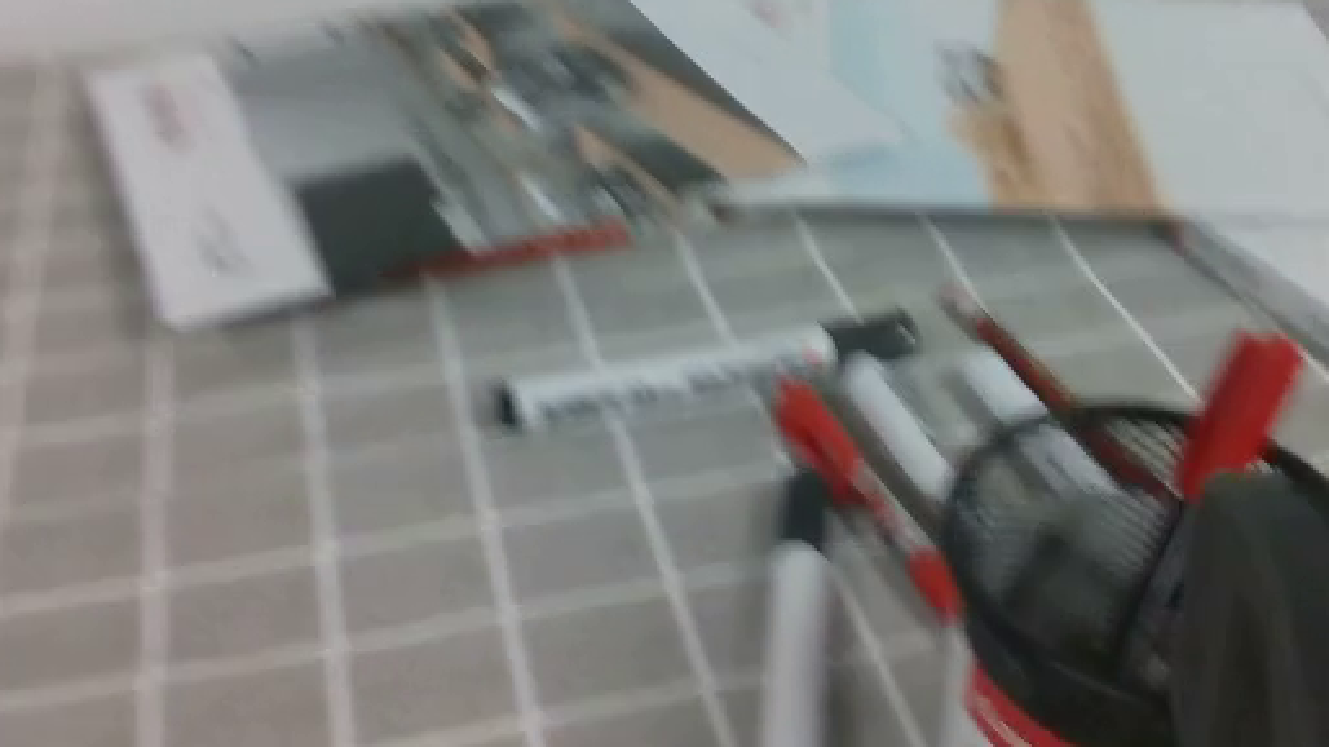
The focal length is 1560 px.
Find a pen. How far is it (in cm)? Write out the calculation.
Location: (536, 401)
Edges: (498, 408), (916, 333)
Span in pixels = √((916 - 498)² + (408 - 333)²) = 425 px
Physical span ≈ 14.5 cm
Distance = focal length × physical span / span in pixels = 1560 × 14.5 / 425 = 53.2 cm
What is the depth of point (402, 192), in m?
0.60
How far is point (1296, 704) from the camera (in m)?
0.09
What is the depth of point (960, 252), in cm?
60.2
